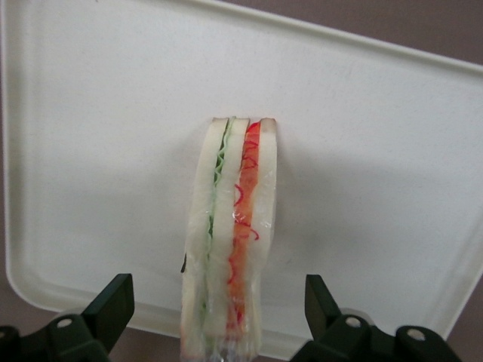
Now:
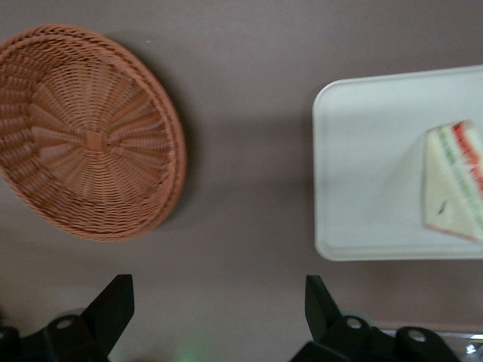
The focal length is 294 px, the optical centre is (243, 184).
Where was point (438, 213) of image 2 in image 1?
hidden
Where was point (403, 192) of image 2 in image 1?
[165, 220]
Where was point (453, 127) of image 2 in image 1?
[249, 126]
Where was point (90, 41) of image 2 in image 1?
out of view
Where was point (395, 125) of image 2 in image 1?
[161, 96]
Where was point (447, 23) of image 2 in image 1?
out of view
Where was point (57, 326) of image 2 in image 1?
on the gripper
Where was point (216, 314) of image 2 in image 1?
out of view
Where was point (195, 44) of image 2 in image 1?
out of view
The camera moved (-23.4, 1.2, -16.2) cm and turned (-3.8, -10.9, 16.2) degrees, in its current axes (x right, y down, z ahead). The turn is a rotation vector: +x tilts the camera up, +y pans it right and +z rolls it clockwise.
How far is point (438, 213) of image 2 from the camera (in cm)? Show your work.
Match in image 1: hidden, so can't triangulate
Estimated depth ~ 41.3 cm
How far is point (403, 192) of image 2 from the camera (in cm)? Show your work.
Match in image 1: (165, 220)
Lens distortion: small
With the camera's turn undone = (165, 220) rotated by (3.8, 10.9, -16.2) degrees = (232, 212)
Shift in x = 232 - 403 = -171 px
Pixels from centre = 232 - 243 = -11 px
Depth = (focal length * move right - pixels from centre * move ahead) / shift = (294 * (-23.4) - (-11) * (-16.2)) / (-171) = (-6879.6 - 178.2) / (-171) = -7057.8 / (-171) = 41.3 cm
